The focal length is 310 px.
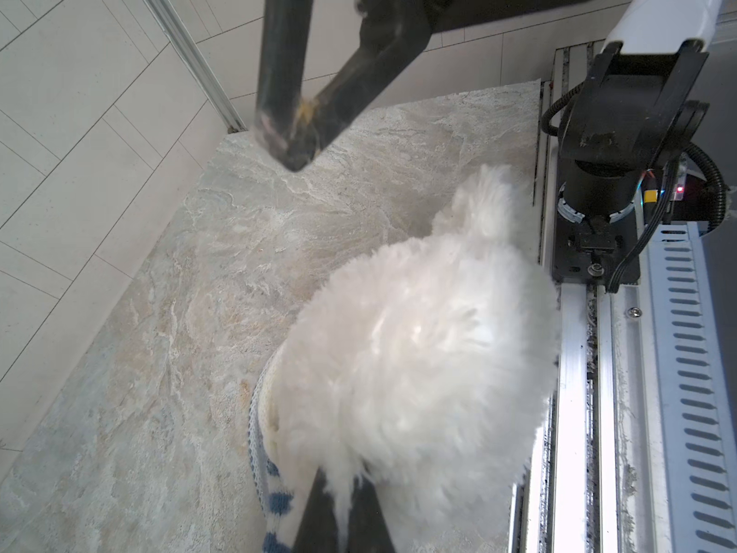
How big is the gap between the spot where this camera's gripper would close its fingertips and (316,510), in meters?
0.026

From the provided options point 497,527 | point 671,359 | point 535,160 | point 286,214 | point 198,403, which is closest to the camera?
point 497,527

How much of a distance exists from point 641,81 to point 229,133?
2.748 ft

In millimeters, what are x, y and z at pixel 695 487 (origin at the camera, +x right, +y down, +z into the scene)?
(241, 146, 244)

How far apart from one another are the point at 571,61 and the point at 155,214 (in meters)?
0.819

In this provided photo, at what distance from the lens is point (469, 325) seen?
8.0 cm

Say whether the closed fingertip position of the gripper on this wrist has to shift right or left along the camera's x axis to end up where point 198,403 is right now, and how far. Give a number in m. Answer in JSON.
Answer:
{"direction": "left", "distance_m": 0.227}

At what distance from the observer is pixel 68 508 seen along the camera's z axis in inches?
14.52

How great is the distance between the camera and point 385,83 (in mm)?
93

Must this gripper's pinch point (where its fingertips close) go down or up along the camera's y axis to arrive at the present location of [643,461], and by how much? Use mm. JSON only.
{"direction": "down", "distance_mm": 82}

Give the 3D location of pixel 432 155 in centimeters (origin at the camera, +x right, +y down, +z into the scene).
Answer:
(9.9, -17.9, 52.0)

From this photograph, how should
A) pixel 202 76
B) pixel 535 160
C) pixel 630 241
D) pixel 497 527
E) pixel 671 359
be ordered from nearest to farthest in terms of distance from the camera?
1. pixel 497 527
2. pixel 671 359
3. pixel 630 241
4. pixel 535 160
5. pixel 202 76

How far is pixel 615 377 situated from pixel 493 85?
518mm

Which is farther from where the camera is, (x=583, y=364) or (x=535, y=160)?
(x=535, y=160)

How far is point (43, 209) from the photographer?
0.490m

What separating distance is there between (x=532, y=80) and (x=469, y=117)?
0.151 metres

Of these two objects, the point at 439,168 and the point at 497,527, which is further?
the point at 439,168

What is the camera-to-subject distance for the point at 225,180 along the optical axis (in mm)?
677

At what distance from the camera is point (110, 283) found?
584 mm

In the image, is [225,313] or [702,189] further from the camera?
[225,313]

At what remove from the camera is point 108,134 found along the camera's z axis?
574mm

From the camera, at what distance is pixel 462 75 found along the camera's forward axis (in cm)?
61.2

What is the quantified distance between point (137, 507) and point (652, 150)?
63.5 cm

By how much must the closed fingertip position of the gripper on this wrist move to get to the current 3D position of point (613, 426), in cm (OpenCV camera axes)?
(21.6, 6.3, 18.5)

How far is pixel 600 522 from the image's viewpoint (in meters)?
0.245

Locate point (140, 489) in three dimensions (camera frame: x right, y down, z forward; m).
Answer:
(-0.293, 0.255, 0.357)

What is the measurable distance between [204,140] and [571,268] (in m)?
0.810
